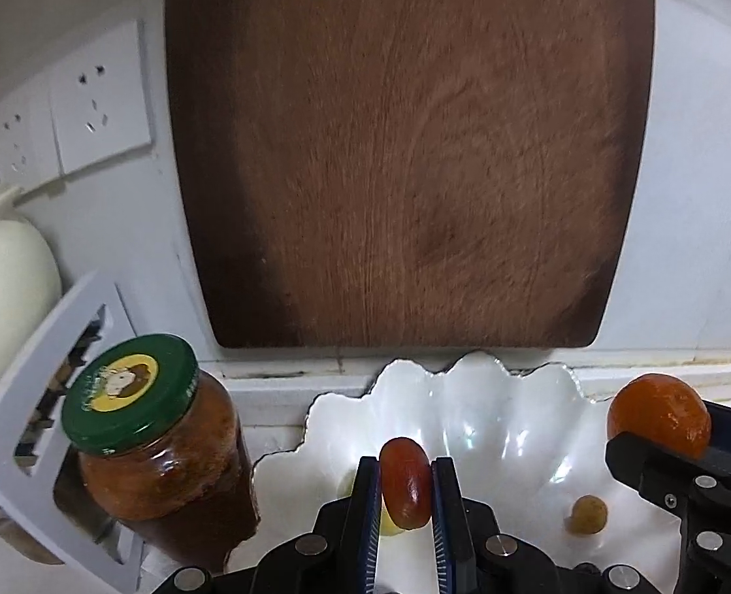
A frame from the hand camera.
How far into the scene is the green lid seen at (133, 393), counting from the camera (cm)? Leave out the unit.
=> 16.6
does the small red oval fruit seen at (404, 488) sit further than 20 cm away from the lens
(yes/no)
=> No
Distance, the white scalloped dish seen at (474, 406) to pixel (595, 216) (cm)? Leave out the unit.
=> 16.2
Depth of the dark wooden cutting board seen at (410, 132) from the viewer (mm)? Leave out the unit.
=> 195
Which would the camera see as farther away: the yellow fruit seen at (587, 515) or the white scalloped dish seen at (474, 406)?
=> white scalloped dish
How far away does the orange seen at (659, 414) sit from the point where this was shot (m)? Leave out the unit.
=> 0.108
